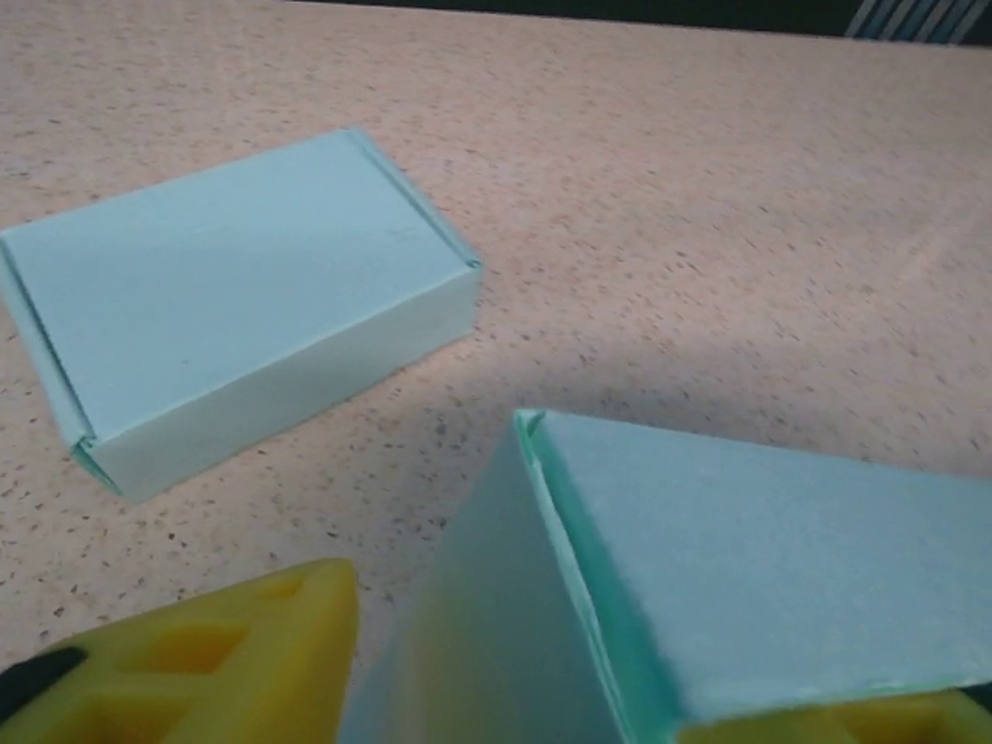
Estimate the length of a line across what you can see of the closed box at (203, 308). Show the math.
True size ~ 15.3 cm
Edge pixels: (40, 379), (433, 208)
Size in the image = sqrt((433 - 40)**2 + (379 - 208)**2) = 429 px
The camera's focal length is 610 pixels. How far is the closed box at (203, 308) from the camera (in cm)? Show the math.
Distance = focal length * true size / size in the image = 610 * 15.3 / 429 = 21.8 cm
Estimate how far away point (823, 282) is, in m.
0.332
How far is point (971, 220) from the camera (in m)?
0.389
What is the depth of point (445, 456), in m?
0.239
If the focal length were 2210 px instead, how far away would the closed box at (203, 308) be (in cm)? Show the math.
Distance = focal length * true size / size in the image = 2210 * 15.3 / 429 = 78.8 cm
